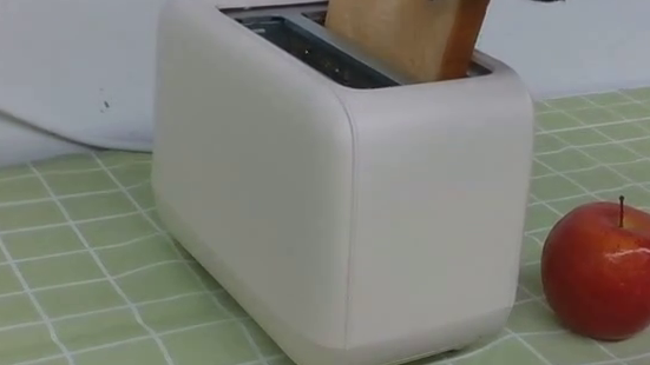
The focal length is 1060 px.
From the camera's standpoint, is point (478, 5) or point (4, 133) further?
point (4, 133)

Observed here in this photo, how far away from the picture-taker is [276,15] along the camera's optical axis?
2.035 feet

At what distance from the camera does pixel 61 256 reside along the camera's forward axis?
0.675 meters

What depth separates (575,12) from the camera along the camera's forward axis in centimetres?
103.6

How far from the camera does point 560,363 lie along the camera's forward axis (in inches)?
23.48

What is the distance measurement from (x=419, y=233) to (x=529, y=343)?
0.444 ft

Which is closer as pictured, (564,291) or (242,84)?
(242,84)

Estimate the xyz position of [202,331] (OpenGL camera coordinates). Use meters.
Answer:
(-0.070, -0.085, -0.605)

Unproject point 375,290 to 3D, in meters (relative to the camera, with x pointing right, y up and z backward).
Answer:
(0.025, -0.053, -0.522)

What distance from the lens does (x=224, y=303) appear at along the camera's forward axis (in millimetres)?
637

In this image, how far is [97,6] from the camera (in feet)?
2.628

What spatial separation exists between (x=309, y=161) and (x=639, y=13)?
67.2cm

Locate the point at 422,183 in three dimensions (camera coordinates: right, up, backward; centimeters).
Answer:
(4.7, 0.0, -51.2)

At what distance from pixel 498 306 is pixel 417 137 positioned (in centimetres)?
12.5

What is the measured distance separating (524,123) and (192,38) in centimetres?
19.3

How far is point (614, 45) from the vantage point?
107.7 centimetres

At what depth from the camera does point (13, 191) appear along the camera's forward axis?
758mm

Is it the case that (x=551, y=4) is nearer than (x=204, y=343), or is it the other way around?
(x=204, y=343)

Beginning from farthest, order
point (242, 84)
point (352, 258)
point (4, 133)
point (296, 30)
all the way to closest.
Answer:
point (4, 133)
point (296, 30)
point (242, 84)
point (352, 258)

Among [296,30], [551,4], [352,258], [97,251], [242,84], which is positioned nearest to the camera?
[352,258]

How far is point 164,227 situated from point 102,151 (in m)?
0.142

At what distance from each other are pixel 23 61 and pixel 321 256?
371 millimetres

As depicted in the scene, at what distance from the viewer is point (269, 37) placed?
0.609 metres
